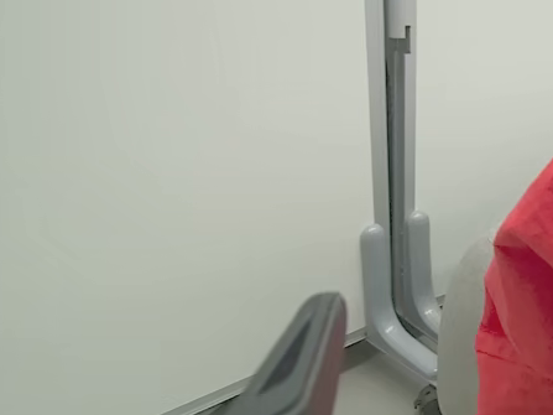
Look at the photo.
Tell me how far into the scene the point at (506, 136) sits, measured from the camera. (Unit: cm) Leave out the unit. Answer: 91.8
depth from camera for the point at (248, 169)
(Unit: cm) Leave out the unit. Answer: 75.4
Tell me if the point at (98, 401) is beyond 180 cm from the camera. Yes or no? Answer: No.
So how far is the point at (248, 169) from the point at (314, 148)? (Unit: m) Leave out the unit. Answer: 0.088
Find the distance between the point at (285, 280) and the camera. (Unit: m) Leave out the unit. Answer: 0.821
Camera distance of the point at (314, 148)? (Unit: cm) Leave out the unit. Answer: 78.4
